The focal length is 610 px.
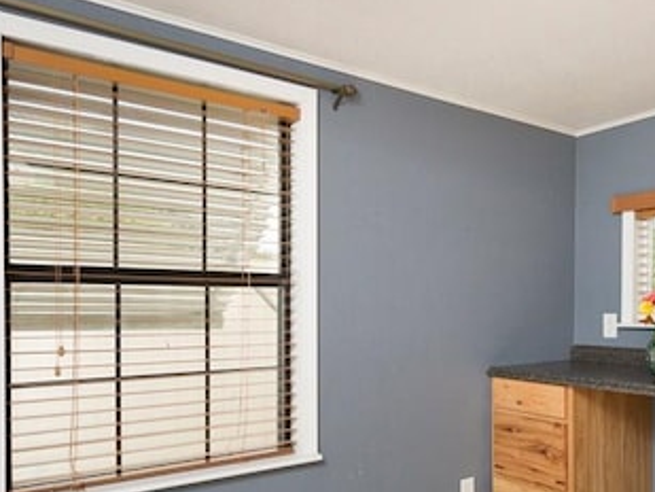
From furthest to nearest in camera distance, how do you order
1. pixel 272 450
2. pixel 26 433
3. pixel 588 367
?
pixel 588 367 > pixel 272 450 > pixel 26 433

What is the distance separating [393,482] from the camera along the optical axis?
2.50m

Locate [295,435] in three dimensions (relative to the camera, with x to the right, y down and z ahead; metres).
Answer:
(-0.11, 0.74, 2.35)

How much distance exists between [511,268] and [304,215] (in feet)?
3.78

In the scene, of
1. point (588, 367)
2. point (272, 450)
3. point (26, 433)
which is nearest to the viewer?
point (26, 433)

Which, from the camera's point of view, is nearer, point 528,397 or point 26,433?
point 26,433

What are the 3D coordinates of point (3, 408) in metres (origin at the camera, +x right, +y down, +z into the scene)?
(-0.91, 0.48, 1.88)

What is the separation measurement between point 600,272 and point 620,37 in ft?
4.30

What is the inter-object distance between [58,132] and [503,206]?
188 centimetres

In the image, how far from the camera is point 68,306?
2050 mm

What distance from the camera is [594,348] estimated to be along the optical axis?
3.01m

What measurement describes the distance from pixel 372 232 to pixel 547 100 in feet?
3.51

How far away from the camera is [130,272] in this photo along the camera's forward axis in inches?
84.2

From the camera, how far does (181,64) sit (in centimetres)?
224

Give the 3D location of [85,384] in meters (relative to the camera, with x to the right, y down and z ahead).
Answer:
(-0.74, 0.45, 2.03)

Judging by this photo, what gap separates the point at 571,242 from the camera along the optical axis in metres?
3.18

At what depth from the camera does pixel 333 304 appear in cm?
244

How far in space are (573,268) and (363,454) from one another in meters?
1.58

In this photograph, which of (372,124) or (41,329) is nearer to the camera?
(41,329)

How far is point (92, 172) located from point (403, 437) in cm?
154

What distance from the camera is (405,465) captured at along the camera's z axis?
2.53m

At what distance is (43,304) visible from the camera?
6.65 feet
